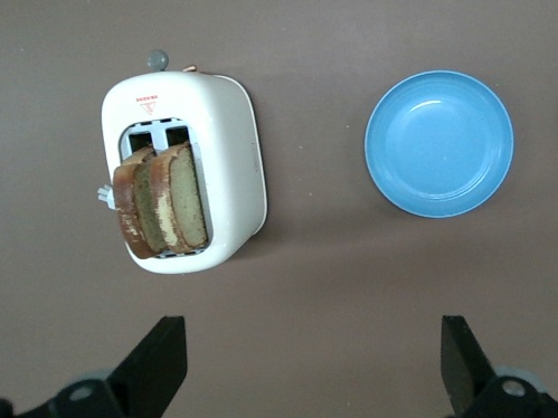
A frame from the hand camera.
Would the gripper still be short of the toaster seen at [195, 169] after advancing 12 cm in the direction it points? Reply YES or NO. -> YES
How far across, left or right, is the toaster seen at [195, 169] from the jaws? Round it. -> 15 cm left
